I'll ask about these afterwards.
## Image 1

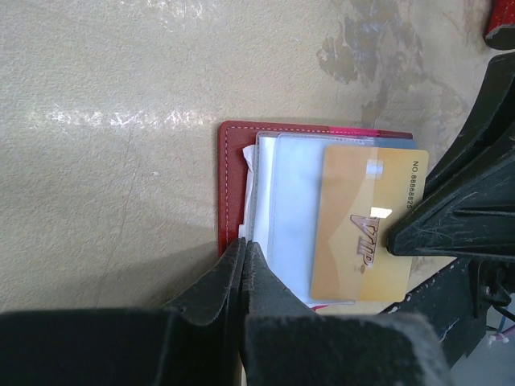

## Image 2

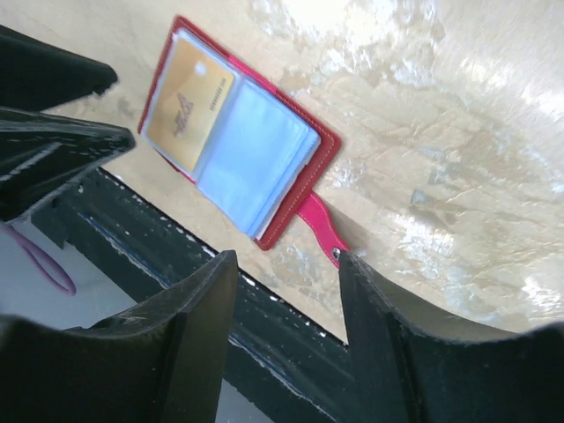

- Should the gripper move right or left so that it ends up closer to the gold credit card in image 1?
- right
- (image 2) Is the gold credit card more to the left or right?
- left
